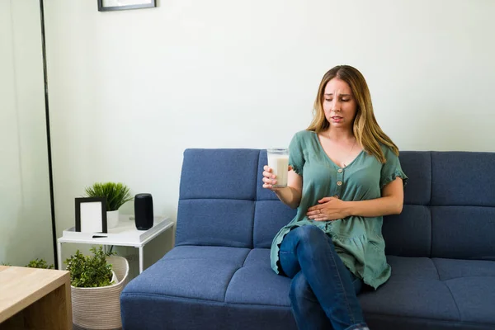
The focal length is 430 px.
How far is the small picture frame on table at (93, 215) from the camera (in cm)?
218.9
